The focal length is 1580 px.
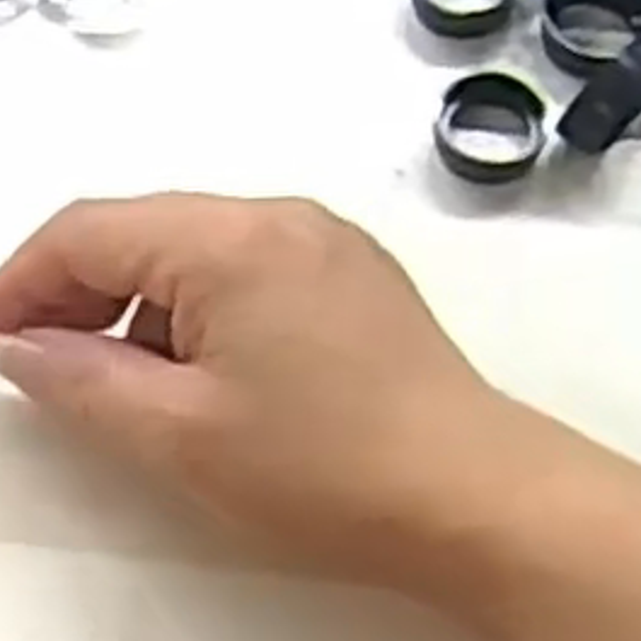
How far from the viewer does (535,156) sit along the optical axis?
41.0 centimetres

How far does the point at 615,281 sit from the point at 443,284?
42 mm

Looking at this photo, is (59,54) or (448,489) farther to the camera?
(59,54)

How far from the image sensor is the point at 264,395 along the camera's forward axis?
0.316 m

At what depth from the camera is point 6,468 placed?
35.6cm

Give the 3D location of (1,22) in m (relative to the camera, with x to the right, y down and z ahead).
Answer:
(-0.088, -0.082, 0.429)

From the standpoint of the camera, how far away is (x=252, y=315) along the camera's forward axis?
1.040 feet

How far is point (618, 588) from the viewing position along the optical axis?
0.307m

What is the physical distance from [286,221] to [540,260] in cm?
9.6

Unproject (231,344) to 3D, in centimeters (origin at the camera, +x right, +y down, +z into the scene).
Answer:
(-1.8, 0.5, 31.9)

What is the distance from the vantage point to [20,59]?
424 millimetres

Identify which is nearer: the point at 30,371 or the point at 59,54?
the point at 30,371

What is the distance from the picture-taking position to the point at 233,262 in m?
0.321

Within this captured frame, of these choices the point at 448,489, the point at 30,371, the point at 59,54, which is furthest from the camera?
the point at 59,54

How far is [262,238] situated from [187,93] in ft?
0.351

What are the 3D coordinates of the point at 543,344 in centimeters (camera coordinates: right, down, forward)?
(5.4, 0.6, 39.3)

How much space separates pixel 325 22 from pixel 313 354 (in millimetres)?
146

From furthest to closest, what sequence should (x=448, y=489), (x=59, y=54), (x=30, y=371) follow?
(x=59, y=54) → (x=30, y=371) → (x=448, y=489)

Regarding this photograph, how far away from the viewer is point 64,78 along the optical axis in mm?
420

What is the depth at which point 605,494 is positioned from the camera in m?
0.318

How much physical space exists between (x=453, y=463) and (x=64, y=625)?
9.6 cm

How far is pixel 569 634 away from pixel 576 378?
93 mm
